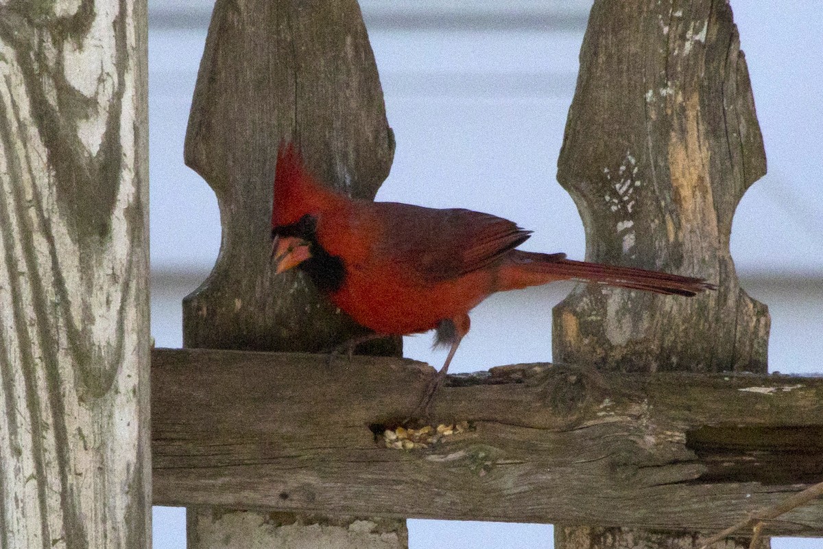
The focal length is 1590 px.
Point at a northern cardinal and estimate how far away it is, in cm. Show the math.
Pixel: (416, 259)
Opposite edges: (271, 233), (712, 285)
Apparent size = sqrt((712 - 271)^2 + (285 - 233)^2) = 444 px
True size ≈ 20.5 cm
Depth = focal length * true size / apparent size = 1590 * 20.5 / 444 = 73.4 cm
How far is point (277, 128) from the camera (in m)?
0.676
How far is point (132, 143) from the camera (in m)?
0.524
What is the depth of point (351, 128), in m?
0.682
